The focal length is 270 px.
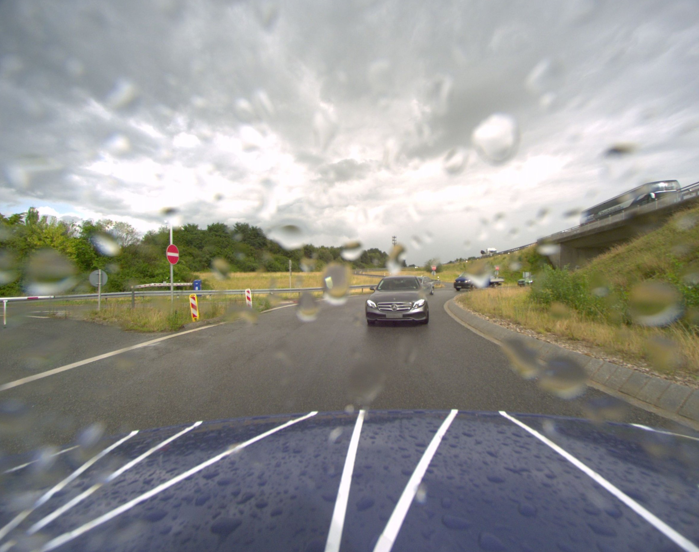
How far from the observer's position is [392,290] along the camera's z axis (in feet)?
33.5

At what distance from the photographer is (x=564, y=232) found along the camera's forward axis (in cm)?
4524

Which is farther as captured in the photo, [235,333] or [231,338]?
[235,333]

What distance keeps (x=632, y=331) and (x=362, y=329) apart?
6756mm

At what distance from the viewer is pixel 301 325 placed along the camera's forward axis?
9.30m

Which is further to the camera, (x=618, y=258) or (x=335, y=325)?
(x=618, y=258)

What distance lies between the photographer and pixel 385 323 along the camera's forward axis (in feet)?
25.2

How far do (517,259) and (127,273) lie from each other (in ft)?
181

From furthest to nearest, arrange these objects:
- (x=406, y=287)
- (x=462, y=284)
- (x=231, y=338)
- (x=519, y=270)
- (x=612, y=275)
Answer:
1. (x=519, y=270)
2. (x=462, y=284)
3. (x=612, y=275)
4. (x=406, y=287)
5. (x=231, y=338)

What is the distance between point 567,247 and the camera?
3926 cm

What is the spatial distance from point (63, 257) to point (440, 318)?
32183 millimetres

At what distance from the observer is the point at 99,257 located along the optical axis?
28.9 meters

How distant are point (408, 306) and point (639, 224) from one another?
30580 millimetres

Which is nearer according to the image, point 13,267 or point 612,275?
point 612,275

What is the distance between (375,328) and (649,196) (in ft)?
112

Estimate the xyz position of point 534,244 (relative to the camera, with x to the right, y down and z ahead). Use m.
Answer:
(33.90, -5.74, 47.80)

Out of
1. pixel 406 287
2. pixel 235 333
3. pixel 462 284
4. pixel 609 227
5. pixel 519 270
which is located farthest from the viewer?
pixel 519 270

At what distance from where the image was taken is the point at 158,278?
30.2m

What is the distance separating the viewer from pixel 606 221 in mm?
28274

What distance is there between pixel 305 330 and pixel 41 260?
104 feet

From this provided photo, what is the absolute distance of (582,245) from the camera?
36.7 metres

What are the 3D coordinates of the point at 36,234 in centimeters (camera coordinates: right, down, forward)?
(-2842, -376, 2646)

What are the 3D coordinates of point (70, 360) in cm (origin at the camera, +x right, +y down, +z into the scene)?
(-578, 176, 601)
